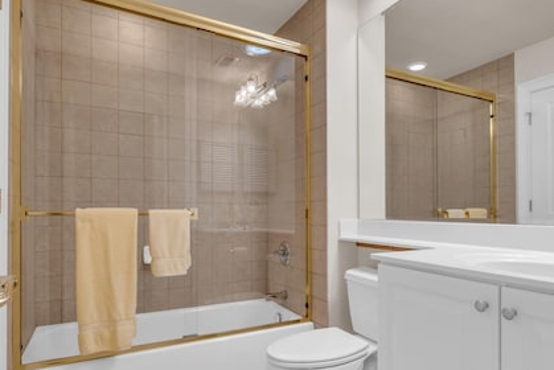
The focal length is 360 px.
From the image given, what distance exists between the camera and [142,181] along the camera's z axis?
7.05ft

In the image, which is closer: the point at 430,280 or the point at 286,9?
the point at 430,280

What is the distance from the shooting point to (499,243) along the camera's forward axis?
1.40 metres

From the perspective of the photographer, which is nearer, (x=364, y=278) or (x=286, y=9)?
(x=364, y=278)

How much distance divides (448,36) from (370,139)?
67 cm

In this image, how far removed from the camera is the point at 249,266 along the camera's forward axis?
2290 millimetres

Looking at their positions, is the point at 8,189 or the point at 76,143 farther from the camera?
the point at 76,143

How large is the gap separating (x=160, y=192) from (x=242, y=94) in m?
0.78

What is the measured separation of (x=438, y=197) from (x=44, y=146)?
199cm

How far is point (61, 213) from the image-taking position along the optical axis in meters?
1.84

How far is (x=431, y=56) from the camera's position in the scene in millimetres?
1947

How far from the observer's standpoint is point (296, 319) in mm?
2200

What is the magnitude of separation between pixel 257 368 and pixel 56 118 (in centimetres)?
169

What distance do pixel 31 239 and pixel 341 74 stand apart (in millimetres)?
1845

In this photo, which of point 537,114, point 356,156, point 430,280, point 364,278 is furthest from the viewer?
point 356,156

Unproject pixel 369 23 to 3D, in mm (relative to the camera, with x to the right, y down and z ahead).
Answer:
(569, -966, 2228)

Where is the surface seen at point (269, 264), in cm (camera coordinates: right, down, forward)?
(-4, 53, 234)

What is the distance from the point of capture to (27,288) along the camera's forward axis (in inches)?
68.5

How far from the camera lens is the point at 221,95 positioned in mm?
2284

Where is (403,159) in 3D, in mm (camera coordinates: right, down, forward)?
(751, -147, 2084)

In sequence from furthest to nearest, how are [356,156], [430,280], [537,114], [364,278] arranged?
[356,156] > [364,278] > [537,114] > [430,280]

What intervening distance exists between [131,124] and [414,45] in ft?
5.47

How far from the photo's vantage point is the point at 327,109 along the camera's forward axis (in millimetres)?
2200
